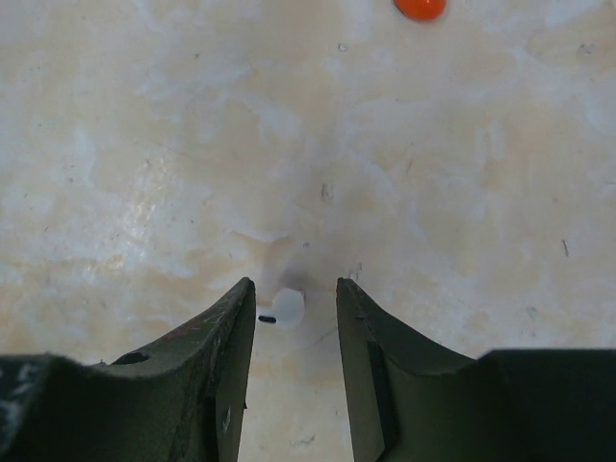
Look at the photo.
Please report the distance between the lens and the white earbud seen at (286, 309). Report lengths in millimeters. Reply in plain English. The white earbud seen at (286, 309) lies at roughly 170 millimeters from the camera.
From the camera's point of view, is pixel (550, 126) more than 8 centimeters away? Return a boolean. true
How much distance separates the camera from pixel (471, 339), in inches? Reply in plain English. Pixel (471, 339) sits 6.5 inches from the camera.
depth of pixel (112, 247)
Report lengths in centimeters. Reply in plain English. Pixel (112, 247) is at a depth of 17.3 centimeters.
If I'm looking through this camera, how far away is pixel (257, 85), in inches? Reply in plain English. In this image, the depth of pixel (257, 85) is roughly 6.5 inches.
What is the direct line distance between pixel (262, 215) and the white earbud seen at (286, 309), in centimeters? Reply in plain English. The segment joining pixel (262, 215) and the white earbud seen at (286, 309) has a length of 4.4 centimeters.
